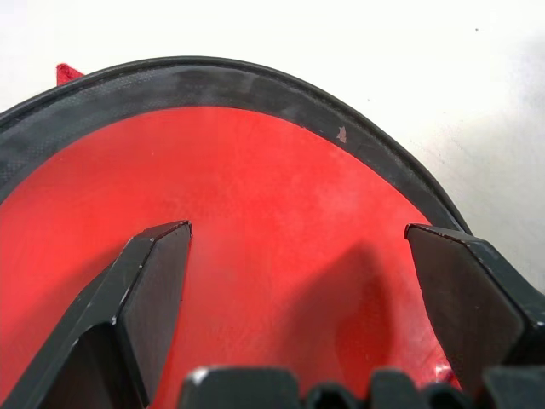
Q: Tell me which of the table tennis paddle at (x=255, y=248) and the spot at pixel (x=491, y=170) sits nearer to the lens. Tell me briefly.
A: Should be the table tennis paddle at (x=255, y=248).
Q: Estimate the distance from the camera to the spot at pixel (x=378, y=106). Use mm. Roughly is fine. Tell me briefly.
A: Roughly 165 mm from the viewpoint.
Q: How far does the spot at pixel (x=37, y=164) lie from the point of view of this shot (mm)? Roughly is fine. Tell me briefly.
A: 109 mm from the camera.
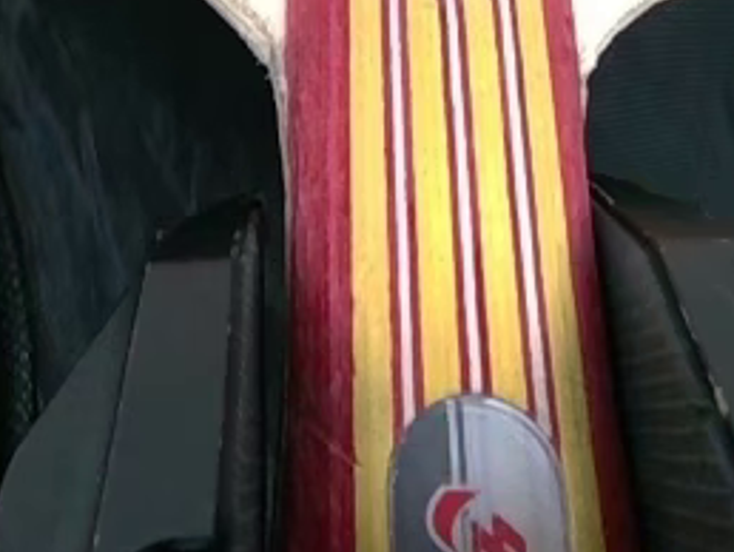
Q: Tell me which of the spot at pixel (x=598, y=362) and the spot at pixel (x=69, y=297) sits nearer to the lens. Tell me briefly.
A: Should be the spot at pixel (x=598, y=362).
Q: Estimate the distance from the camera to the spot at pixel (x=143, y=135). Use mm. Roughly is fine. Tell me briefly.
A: Roughly 124 mm from the viewpoint.
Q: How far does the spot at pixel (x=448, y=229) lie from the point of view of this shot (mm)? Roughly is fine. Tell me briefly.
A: 81 mm from the camera.
